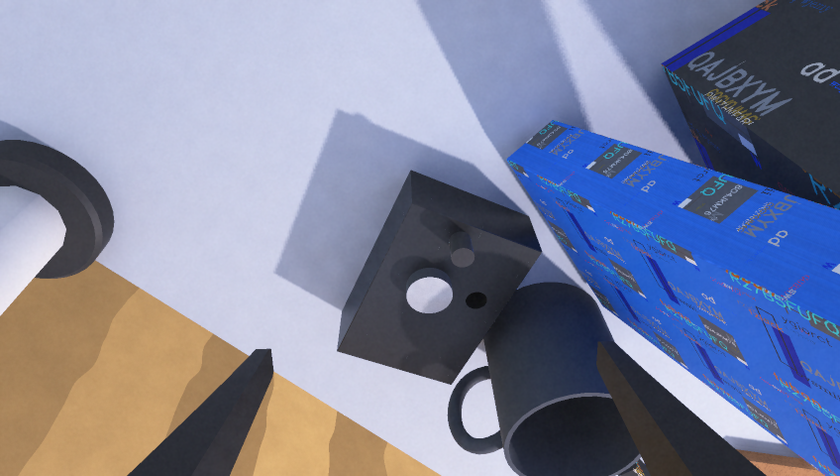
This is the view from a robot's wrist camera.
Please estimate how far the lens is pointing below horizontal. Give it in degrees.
57
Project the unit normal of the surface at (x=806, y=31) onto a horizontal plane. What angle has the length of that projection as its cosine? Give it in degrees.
0
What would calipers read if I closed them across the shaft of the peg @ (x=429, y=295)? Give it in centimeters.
3
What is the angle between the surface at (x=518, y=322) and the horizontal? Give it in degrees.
90
